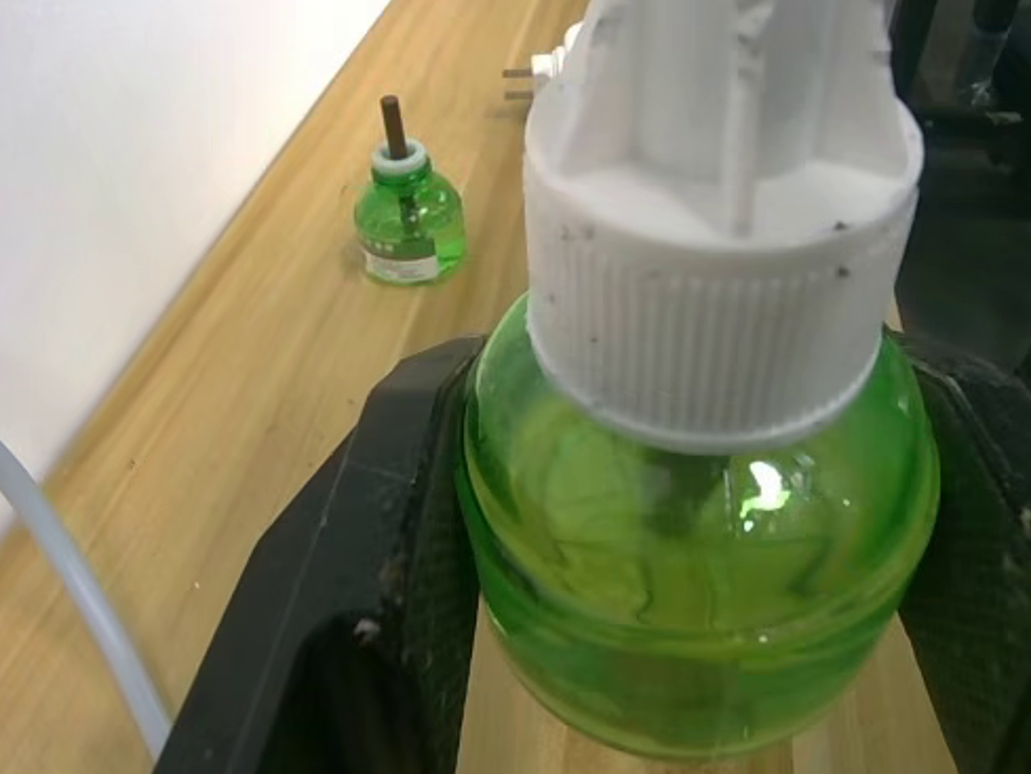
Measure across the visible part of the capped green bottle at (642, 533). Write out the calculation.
True size ≈ 3.8 cm
Endpoints: (464, 514), (919, 564)
Apparent size = √((919 - 464)² + (564 - 514)²) = 458 px
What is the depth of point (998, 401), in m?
0.071
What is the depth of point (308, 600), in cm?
5.8
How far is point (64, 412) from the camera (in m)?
0.260
